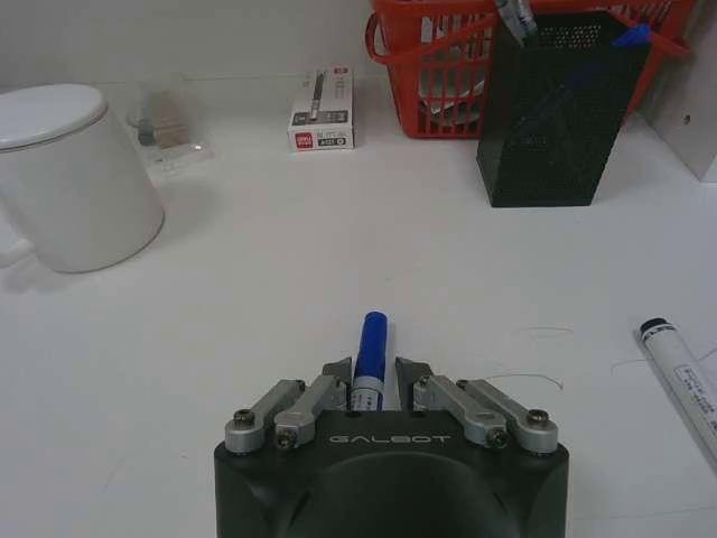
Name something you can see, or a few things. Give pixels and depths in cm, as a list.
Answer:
- blue marker (370,349): 21.9 cm
- mug (70,178): 25.5 cm

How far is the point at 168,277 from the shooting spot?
0.946ft

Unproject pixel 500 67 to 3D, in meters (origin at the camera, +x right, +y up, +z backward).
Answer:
(0.097, 0.136, -0.289)

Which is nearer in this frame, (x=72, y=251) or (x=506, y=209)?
(x=72, y=251)

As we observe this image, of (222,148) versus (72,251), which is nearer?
(72,251)

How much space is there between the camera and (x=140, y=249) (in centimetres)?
30.8

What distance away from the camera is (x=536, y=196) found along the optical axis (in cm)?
31.0

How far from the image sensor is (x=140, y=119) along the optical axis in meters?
0.430

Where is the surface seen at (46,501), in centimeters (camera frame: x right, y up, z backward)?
(-13.5, -10.1, -19.0)

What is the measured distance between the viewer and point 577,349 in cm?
23.1

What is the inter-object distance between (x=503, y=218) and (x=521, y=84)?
9.1 cm

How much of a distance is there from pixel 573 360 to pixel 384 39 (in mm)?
273

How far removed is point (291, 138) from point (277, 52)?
19.0 cm

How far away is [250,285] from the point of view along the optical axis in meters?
0.279

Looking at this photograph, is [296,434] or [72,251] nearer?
[296,434]

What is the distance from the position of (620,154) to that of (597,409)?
250 millimetres

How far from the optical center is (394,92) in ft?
1.252

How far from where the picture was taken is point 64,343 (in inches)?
9.95
